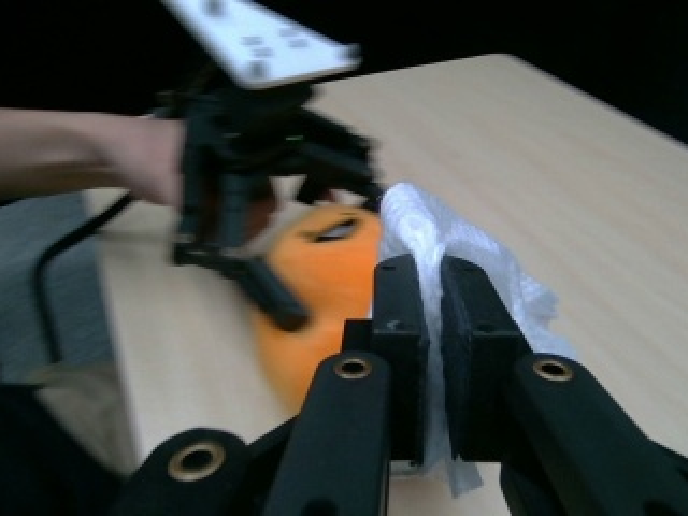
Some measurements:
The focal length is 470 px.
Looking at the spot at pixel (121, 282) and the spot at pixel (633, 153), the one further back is the spot at pixel (633, 153).
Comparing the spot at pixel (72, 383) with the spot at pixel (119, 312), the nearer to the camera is the spot at pixel (119, 312).
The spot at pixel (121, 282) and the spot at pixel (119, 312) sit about 0.029 metres from each other.
